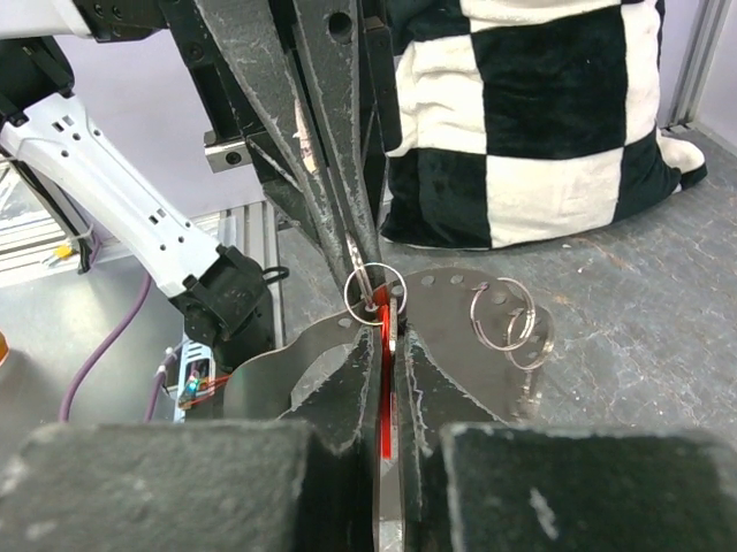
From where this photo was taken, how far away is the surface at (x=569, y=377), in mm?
511 millimeters or so.
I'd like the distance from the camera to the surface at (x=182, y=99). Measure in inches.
Depth: 27.9 inches.
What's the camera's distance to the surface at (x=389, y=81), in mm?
Looks like 185 millimeters.
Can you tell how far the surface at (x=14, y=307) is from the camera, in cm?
It's 74.4 centimeters away.
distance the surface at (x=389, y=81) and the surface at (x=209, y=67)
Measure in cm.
About 6.4 centimeters.
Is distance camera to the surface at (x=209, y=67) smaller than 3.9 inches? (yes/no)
no
